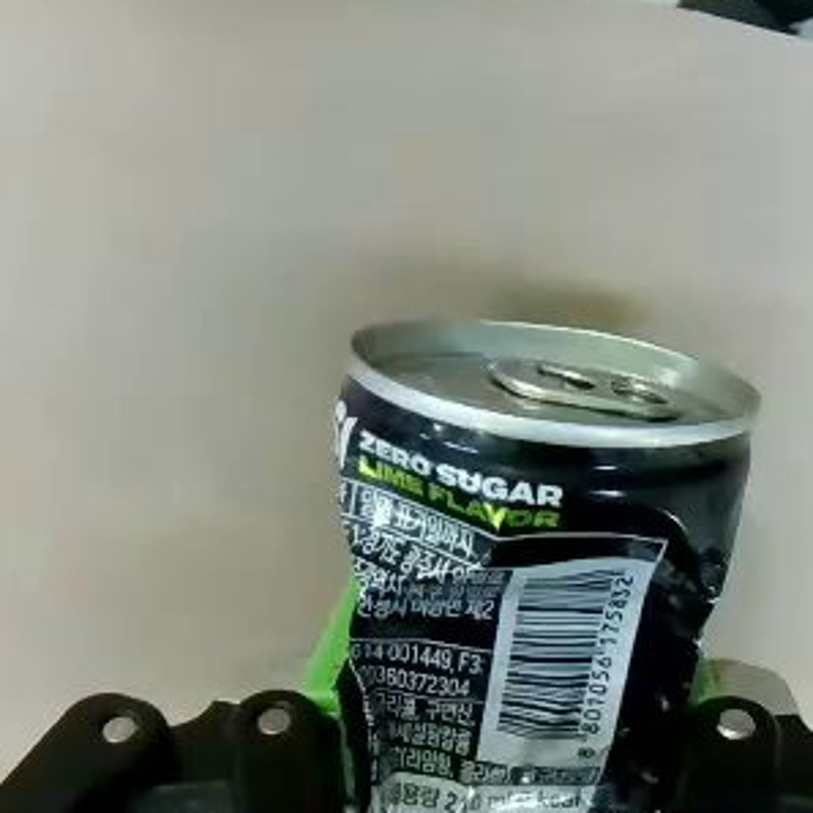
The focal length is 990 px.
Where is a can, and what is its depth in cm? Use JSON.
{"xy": [541, 476], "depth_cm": 10.1}
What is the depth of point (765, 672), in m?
0.121
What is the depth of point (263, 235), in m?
0.147
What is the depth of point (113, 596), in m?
0.160
